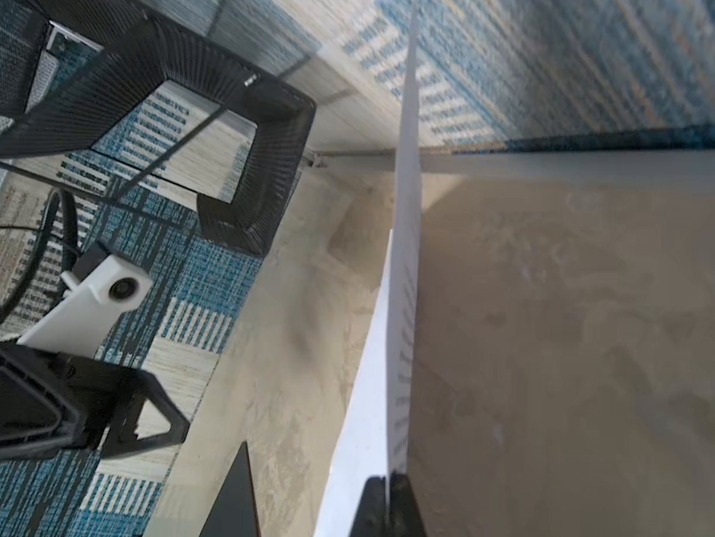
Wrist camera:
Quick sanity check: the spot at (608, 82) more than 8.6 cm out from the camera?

yes

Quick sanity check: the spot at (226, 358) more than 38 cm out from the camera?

yes

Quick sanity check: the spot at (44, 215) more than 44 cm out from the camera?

yes

